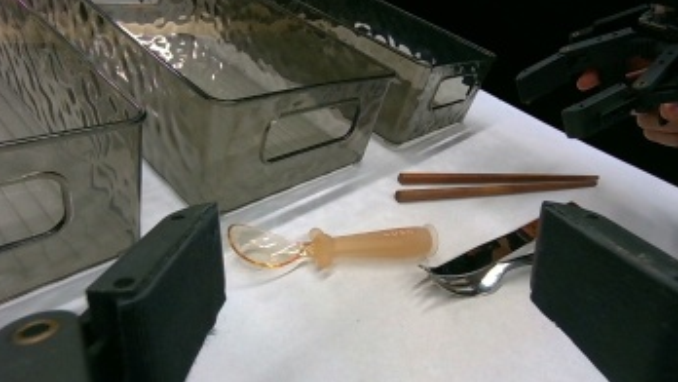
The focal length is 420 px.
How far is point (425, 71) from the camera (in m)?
0.335
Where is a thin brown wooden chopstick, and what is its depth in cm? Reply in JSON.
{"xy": [406, 195], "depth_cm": 31.5}
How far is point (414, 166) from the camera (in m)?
0.362
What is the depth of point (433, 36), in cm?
46.8
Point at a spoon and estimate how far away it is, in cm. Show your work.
Pixel: (260, 246)
Endpoints: (232, 246), (437, 246)
Size in the image = 437 − 232 = 205 px
Physical size ≈ 12.5 cm
Distance from the camera = focal length × physical size / size in the image = 420 × 12.5 / 205 = 25.6 cm
